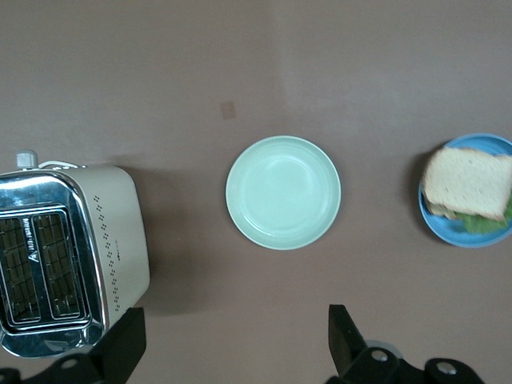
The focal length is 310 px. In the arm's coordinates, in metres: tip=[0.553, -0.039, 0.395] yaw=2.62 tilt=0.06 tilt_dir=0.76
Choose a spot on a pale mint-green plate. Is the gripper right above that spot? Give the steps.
Pale mint-green plate: pixel (283, 187)
Going straight down, the gripper lands at: (256, 197)
Gap right in the picture ≈ 0.048 m
Gap up in the picture ≈ 0.018 m
Picture right, in the arm's axes = (cos(yaw), sin(yaw)) = (cos(2.62), sin(2.62)) = (-0.867, 0.498)
Picture up, in the arm's axes = (-sin(yaw), cos(yaw)) = (-0.498, -0.867)
Move = gap right × picture right + gap up × picture up = 0.048 × (-0.867, 0.498) + 0.018 × (-0.498, -0.867) = (-0.051, 0.008) m
Target = tip + move = (0.553, -0.039) + (-0.051, 0.008) = (0.502, -0.031) m
Length of the move = √((-0.051)² + 0.008²) = 0.052 m
Lined up (within 0.02 m)? 0.052 ≥ 0.02, so no
